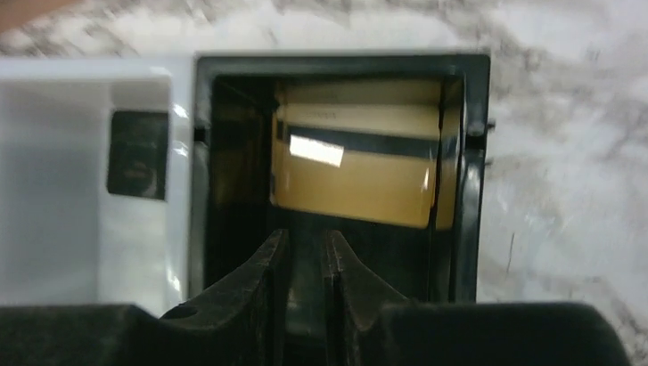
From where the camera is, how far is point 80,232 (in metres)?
0.247

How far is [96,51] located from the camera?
263 mm

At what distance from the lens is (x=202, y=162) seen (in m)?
0.164

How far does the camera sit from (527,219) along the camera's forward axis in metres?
0.214

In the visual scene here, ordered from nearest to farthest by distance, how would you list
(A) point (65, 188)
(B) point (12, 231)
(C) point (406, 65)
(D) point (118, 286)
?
(C) point (406, 65) → (B) point (12, 231) → (A) point (65, 188) → (D) point (118, 286)

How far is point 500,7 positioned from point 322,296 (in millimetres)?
195

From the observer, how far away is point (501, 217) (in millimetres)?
216

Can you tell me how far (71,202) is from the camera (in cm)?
23.8

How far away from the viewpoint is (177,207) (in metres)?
0.167

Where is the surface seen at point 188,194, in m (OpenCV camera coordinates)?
(-0.058, 0.005, 0.166)

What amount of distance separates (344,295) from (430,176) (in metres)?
0.140

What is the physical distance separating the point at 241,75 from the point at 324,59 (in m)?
0.035

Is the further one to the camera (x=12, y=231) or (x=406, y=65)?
(x=12, y=231)

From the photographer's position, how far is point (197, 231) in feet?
0.543

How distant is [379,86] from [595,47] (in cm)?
12.6

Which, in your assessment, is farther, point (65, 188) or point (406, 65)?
point (65, 188)

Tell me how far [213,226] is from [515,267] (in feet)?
0.541

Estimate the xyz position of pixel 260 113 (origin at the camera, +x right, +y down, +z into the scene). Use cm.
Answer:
(-3.4, -3.8, 21.0)

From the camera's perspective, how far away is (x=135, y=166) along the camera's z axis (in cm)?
25.1

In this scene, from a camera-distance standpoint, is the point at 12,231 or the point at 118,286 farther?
the point at 118,286

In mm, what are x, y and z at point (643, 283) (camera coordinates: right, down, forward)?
(170, 54, 203)

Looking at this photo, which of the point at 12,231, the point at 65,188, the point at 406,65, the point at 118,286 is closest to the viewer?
the point at 406,65

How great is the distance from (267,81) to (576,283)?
19.6 centimetres
